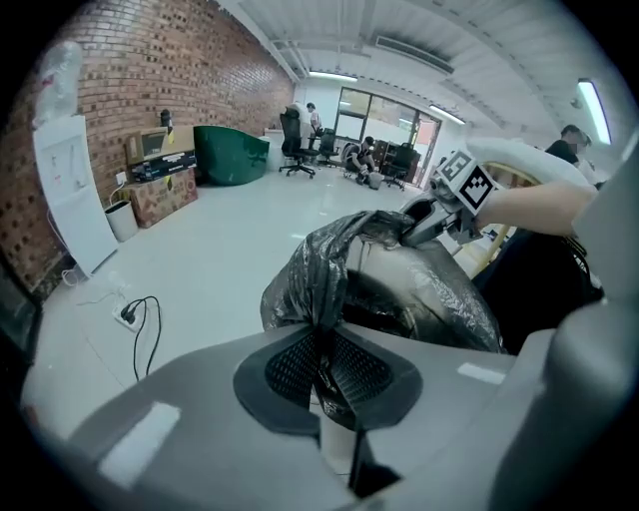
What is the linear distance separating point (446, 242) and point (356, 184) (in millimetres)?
1917

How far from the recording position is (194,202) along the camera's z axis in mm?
1131

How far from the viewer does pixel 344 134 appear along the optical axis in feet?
13.254

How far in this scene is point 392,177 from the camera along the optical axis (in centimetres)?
350.4

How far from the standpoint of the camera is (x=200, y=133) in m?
0.982

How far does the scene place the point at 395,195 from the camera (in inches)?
106.61

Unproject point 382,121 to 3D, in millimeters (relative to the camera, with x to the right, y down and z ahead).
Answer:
(1921, -4100, 3708)

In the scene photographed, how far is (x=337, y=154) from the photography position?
13.000 ft

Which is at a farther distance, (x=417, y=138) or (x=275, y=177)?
(x=417, y=138)

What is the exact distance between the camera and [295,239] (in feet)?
3.037

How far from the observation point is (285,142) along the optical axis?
213.4cm

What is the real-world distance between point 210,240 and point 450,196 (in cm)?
104.9

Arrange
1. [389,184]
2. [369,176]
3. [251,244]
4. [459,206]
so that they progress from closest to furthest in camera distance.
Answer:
[459,206], [251,244], [369,176], [389,184]

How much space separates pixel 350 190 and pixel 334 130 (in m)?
3.269

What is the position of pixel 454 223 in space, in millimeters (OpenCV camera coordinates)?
(248, -52, 227)

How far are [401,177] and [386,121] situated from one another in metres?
2.209

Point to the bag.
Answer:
(399, 290)

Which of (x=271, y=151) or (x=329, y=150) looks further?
(x=329, y=150)
